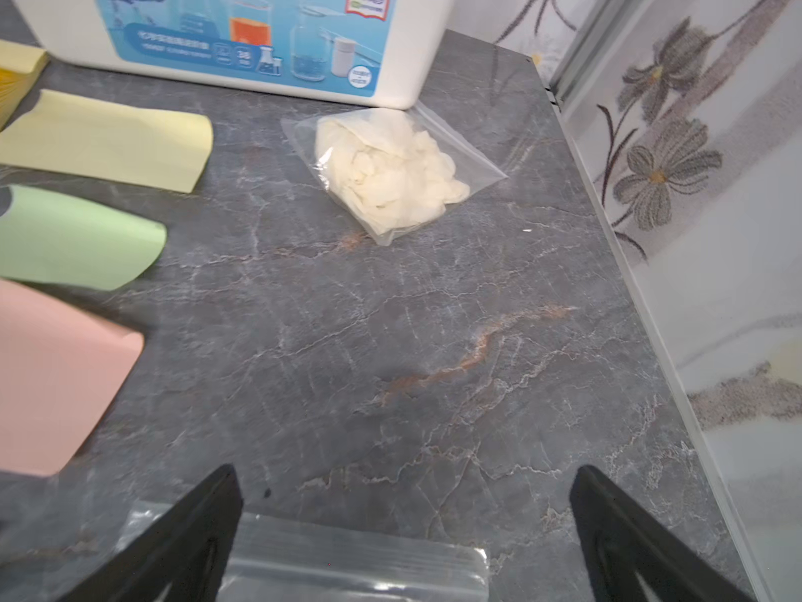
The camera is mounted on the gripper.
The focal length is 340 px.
Comparing the pink page at 13,375 with the yellow page at 96,141, the fingertips are nearer to the pink page.
The straight-line distance between the gripper tips and the green page at 45,240 is 9.0 in.
